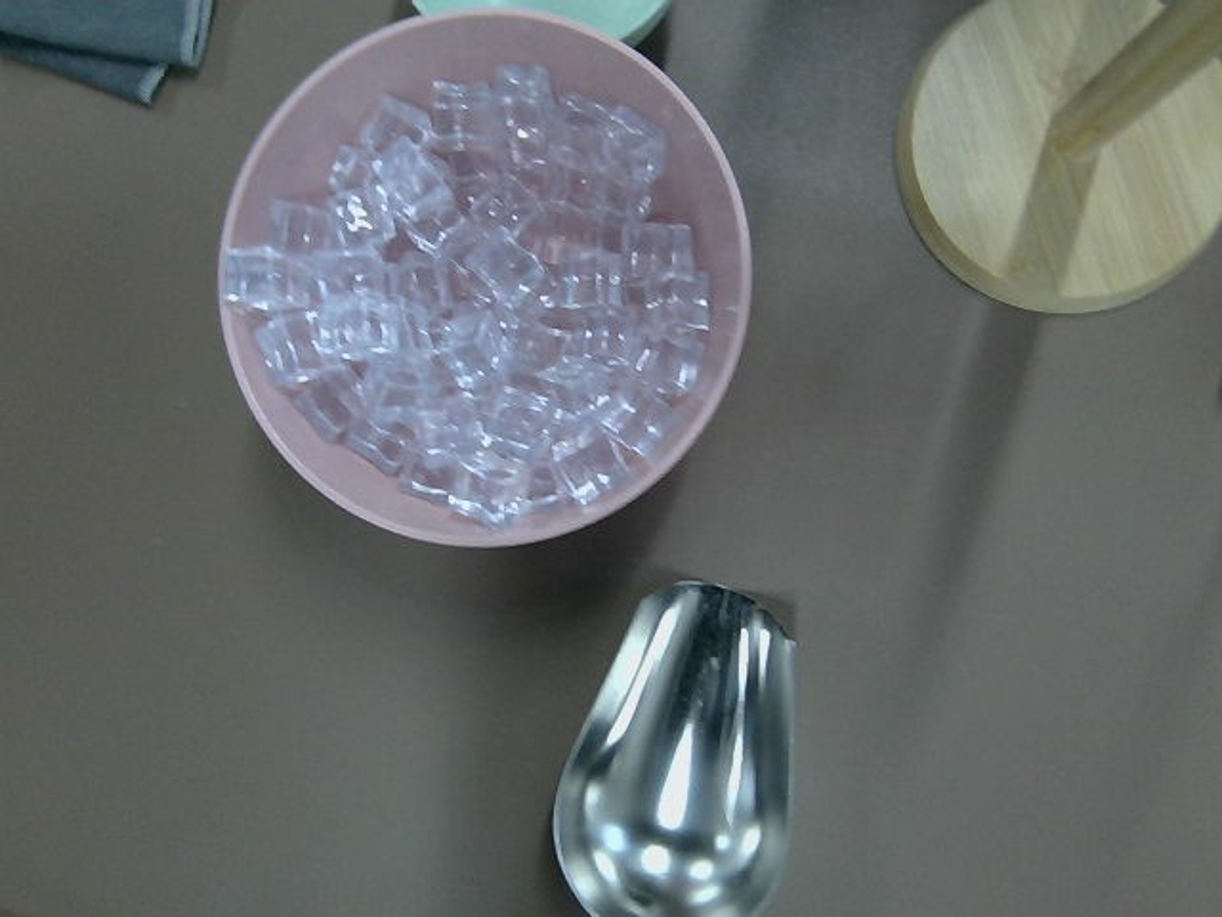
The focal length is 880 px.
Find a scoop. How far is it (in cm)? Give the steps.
Pixel: (673, 793)
Opposite edges: (575, 746), (789, 754)
Size in the image = sqrt((789 - 575)^2 + (754 - 746)^2) = 214 px
True size ≈ 9.4 cm
Depth = focal length * true size / size in the image = 880 * 9.4 / 214 = 38.7 cm
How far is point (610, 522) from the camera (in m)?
0.42
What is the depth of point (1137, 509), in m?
0.40
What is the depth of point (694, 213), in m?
0.36
